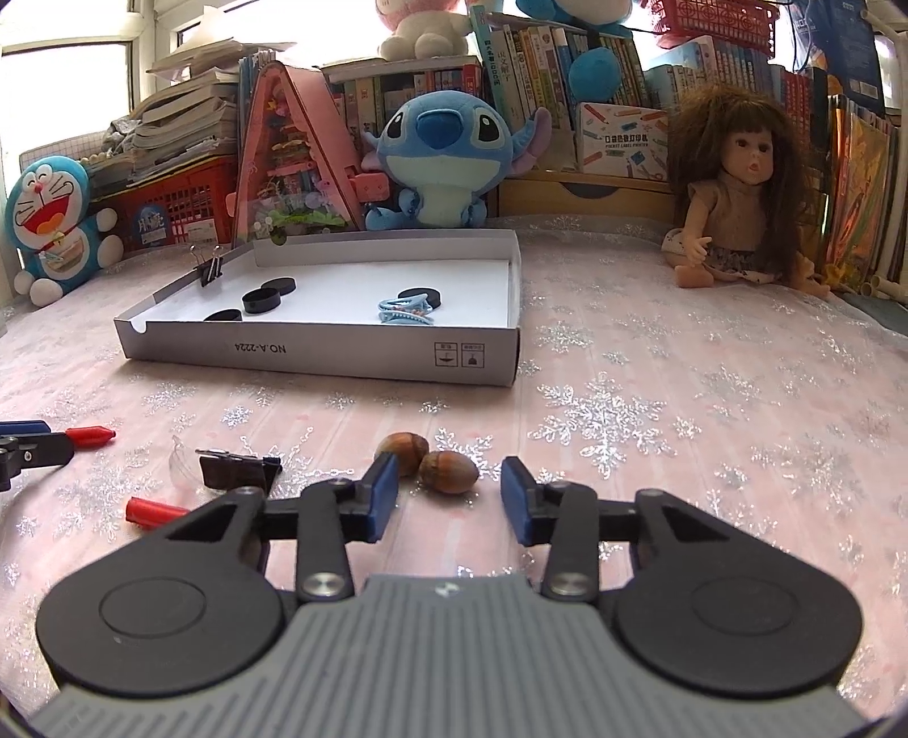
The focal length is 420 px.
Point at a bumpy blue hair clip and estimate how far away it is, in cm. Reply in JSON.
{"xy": [402, 311], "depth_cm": 28.3}
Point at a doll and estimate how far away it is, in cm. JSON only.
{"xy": [736, 170], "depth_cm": 34.5}
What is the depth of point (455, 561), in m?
0.141
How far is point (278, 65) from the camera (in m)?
0.353
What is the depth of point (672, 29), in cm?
40.4
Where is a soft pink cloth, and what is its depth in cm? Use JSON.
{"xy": [755, 403], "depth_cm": 20.4}
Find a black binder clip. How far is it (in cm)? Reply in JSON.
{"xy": [225, 470], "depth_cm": 15.6}
